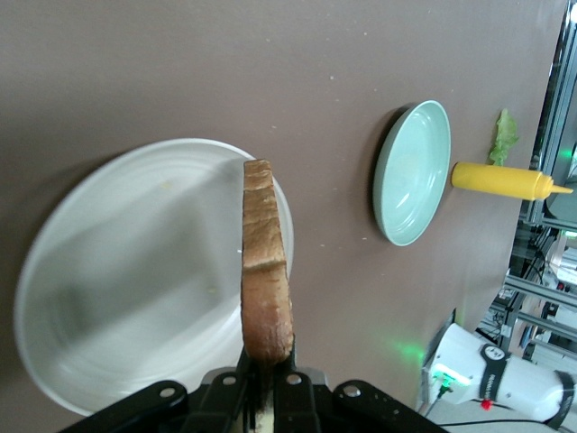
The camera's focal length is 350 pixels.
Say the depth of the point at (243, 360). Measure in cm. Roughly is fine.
13 cm
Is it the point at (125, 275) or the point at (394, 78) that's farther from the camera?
The point at (394, 78)
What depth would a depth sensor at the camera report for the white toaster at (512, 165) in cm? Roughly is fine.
Not in frame
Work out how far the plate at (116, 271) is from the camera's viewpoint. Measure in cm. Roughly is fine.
23 cm
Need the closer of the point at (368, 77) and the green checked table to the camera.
Not in view
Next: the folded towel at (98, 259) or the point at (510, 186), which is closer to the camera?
Folded towel not found
